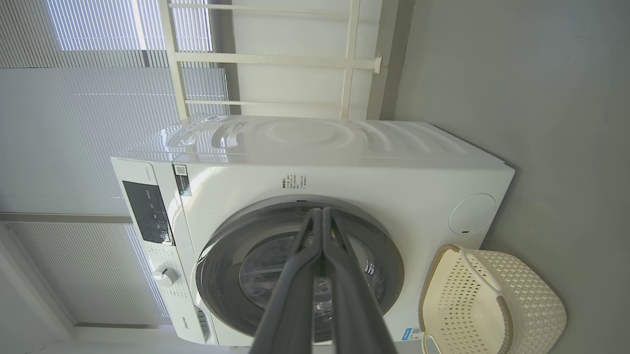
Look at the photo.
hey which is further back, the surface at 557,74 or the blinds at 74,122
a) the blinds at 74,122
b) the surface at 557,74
a
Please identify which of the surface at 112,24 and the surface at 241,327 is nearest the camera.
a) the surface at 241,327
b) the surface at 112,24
a
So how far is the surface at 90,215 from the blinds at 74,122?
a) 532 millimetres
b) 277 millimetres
a
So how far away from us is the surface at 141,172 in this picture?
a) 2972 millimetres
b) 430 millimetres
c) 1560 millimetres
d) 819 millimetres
b
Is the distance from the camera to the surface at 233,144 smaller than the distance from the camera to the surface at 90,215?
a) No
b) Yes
b
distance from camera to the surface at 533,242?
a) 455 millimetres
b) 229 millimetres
a
